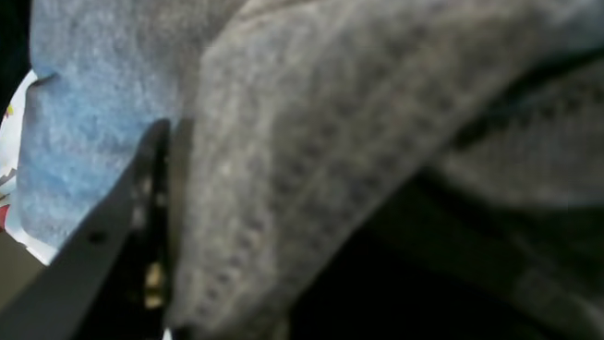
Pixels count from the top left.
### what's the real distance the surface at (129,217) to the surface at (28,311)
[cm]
2.5 centimetres.

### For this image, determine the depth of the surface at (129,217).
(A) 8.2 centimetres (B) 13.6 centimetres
(A)

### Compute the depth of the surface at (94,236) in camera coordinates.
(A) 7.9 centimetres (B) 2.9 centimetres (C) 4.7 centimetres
(A)

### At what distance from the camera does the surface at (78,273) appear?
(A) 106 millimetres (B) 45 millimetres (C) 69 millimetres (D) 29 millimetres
(C)

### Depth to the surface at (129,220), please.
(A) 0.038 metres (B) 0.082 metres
(B)

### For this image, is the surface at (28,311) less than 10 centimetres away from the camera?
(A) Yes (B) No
(A)

